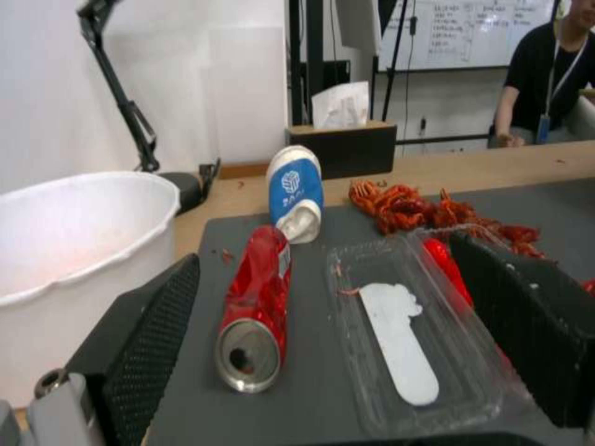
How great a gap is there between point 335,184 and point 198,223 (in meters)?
0.28

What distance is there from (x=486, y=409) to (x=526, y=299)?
17.8cm

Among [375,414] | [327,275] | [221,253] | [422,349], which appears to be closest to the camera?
[375,414]

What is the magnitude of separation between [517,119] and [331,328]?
2086mm

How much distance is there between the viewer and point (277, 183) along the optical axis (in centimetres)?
46.8

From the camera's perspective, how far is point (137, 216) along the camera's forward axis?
38.0 cm

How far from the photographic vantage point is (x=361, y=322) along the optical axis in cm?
30.3

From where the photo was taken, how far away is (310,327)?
1.007 feet

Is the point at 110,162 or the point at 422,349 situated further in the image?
the point at 110,162

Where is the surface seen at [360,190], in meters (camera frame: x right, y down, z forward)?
(0.110, -0.046, 0.518)

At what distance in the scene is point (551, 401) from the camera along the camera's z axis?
0.241ft

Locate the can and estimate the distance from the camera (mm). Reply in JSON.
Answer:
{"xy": [258, 304], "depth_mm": 248}

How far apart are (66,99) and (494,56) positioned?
3058mm

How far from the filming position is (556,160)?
69.8 cm

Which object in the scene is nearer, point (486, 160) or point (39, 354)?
point (39, 354)

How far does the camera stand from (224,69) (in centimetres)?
63.7

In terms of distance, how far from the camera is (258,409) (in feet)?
0.79

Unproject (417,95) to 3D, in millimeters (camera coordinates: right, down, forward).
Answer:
(1135, -920, 2811)
